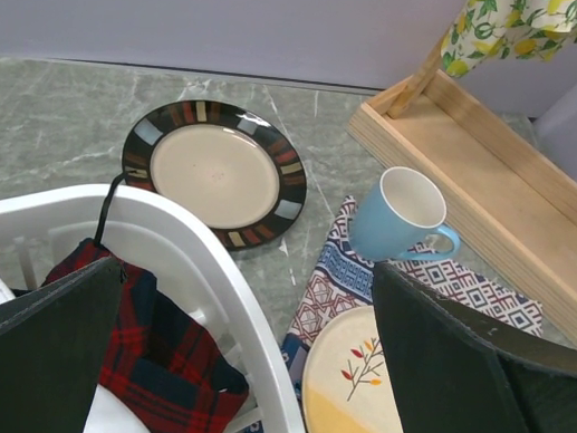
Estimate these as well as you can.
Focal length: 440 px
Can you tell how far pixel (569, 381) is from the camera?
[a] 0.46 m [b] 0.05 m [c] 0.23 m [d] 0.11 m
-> b
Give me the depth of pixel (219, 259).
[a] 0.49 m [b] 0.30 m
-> b
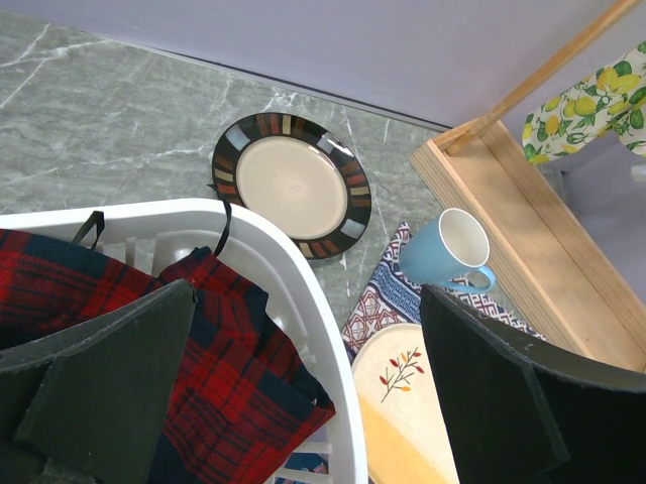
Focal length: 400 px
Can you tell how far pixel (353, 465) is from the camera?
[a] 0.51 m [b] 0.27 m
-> b
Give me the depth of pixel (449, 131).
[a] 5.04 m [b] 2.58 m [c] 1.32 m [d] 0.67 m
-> d
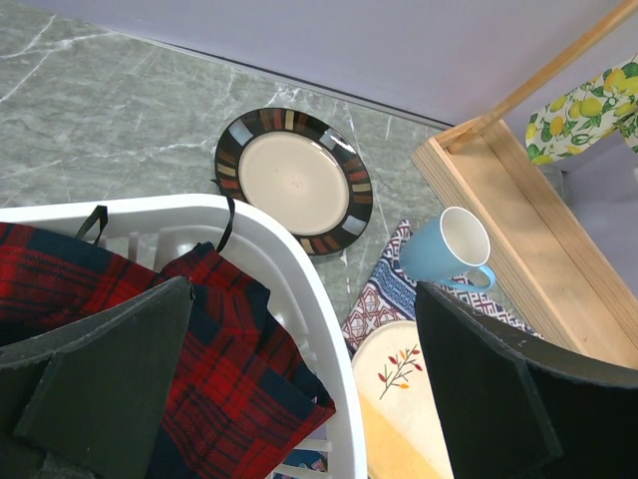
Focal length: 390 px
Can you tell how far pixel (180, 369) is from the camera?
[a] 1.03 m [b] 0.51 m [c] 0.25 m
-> c
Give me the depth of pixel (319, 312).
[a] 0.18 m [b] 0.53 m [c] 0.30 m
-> c
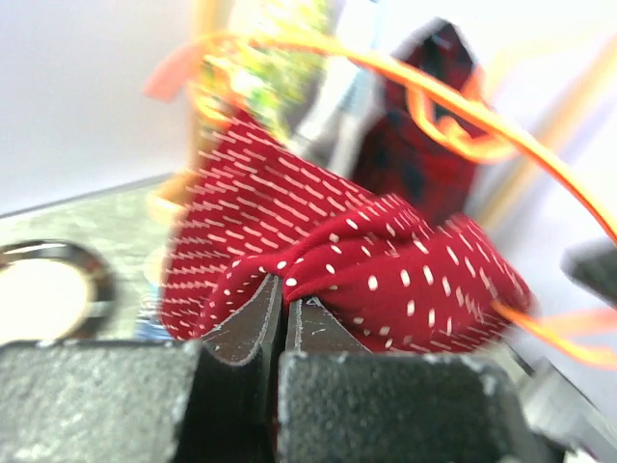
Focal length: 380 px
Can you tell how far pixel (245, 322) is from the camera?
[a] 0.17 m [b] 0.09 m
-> b
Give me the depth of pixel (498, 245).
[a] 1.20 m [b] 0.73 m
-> b
